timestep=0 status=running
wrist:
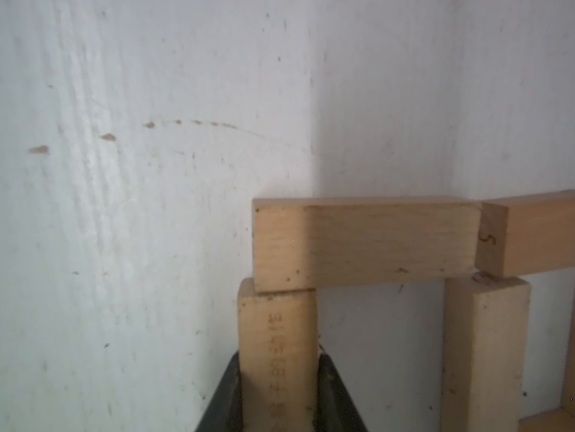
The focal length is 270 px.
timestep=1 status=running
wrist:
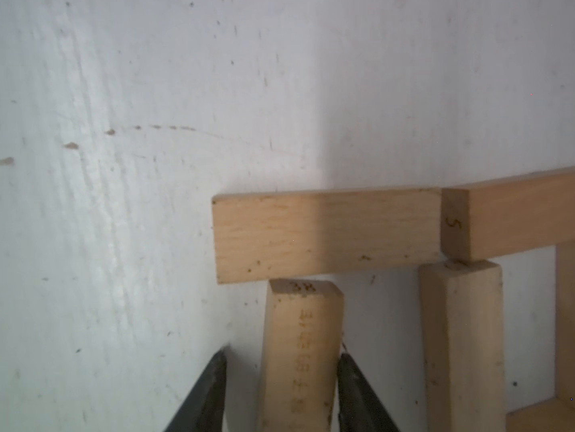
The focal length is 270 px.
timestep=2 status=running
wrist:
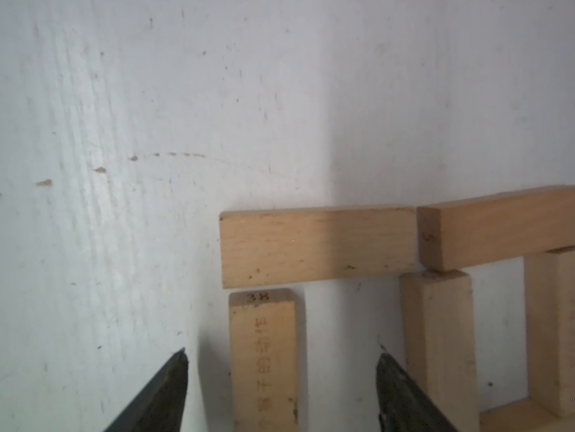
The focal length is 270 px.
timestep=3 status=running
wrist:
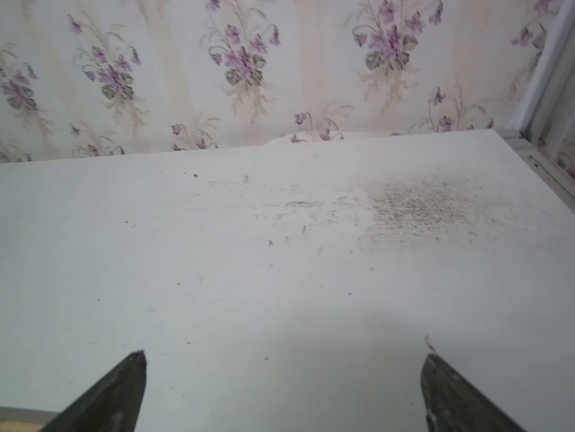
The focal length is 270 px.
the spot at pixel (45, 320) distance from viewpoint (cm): 24.7
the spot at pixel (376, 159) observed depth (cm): 41.4
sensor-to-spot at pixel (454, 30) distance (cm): 38.5
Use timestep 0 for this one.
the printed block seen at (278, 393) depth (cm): 8.3
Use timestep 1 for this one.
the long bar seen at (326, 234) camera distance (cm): 8.6
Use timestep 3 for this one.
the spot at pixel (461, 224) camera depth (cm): 30.3
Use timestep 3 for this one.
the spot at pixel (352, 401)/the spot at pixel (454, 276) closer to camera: spot at pixel (352, 401)
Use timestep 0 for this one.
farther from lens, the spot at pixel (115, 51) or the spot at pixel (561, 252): spot at pixel (561, 252)
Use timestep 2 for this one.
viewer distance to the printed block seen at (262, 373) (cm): 10.0
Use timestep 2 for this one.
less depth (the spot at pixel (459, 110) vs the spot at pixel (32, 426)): spot at pixel (32, 426)
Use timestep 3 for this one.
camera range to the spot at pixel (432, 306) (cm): 23.5
